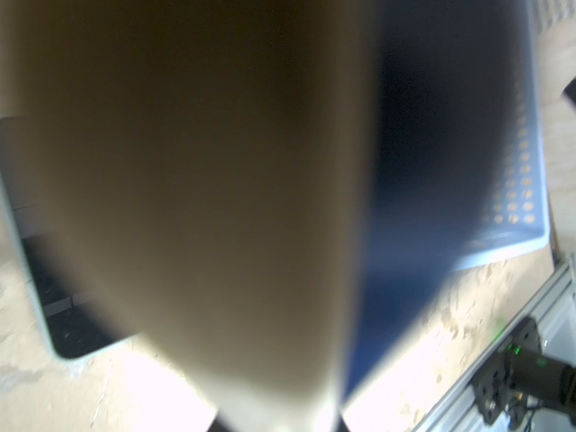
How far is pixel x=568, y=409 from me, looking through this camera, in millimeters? 352 millimeters
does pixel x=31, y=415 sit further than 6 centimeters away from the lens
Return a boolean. true
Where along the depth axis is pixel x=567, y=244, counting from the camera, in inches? 20 inches
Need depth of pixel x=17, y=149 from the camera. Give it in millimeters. 140 millimeters
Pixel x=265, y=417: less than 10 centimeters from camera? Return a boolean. true
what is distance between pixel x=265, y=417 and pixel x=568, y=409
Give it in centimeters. 53 centimeters
